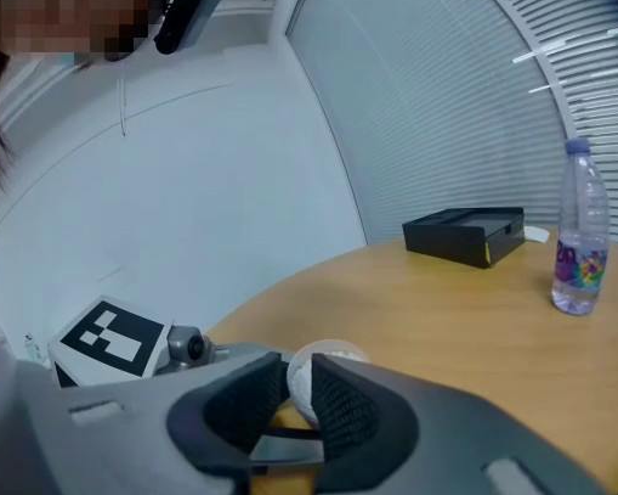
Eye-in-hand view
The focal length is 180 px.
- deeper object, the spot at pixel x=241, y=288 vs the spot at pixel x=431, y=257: spot at pixel x=241, y=288
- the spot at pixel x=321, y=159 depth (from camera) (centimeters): 125.0
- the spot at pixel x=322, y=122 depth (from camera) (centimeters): 113.4
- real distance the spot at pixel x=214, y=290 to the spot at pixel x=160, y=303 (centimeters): 41.9
